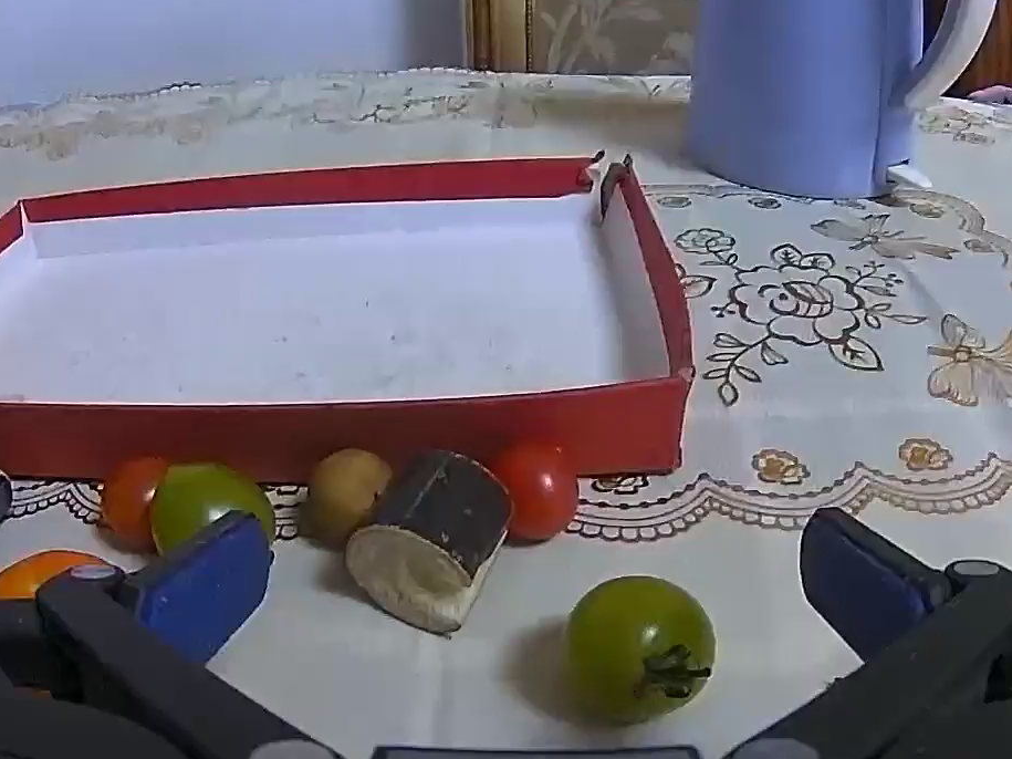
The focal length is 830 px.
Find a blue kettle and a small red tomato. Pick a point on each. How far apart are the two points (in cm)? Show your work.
Blue kettle: at (812, 70), depth ≈ 41.7 cm
Small red tomato: at (535, 474), depth ≈ 21.8 cm
Offset across the image ≈ 23.1 cm
Depth offset = 41.7 - 21.8 = 19.9 cm
Straight-line distance = √(offset across the image² + depth offset²) = √(23.1² + 19.9²) = 30.5 cm
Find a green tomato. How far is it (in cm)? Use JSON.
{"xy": [640, 648], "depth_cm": 16.0}
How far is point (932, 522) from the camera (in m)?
0.222
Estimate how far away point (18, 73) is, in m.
0.898
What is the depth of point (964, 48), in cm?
37.3
